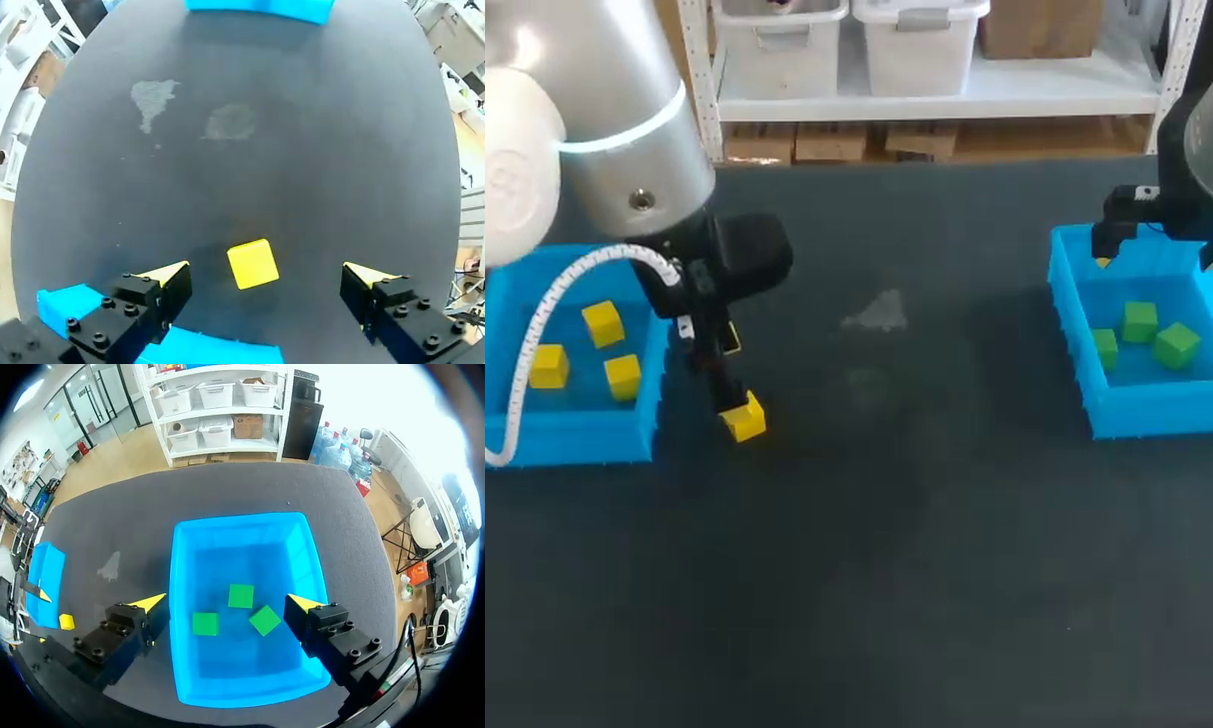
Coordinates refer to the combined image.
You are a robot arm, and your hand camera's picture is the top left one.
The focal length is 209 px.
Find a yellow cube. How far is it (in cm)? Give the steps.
Position in the image: (253, 263)
Edges: (231, 271), (273, 258)
Span in pixels = sqrt((273 - 231)^2 + (271 - 258)^2) = 44 px
Physical span ≈ 3.1 cm
Depth = focal length * physical span / span in pixels = 209 * 3.1 / 44 = 14.7 cm
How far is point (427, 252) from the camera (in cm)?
18.6
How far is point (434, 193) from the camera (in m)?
0.200
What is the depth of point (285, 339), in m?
0.159
